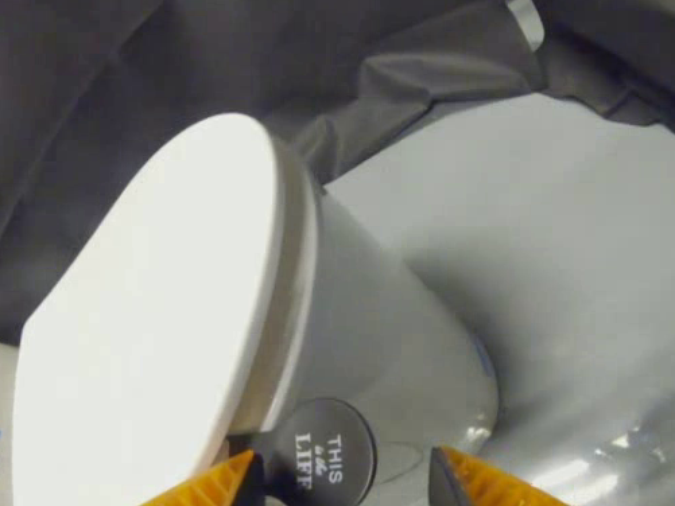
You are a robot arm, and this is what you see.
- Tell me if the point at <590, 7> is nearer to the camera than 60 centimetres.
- yes
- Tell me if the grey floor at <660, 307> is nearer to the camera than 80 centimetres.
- yes
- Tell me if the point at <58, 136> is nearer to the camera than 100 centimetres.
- yes
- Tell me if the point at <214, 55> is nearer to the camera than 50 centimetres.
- no
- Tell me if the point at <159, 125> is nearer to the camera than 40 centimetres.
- no
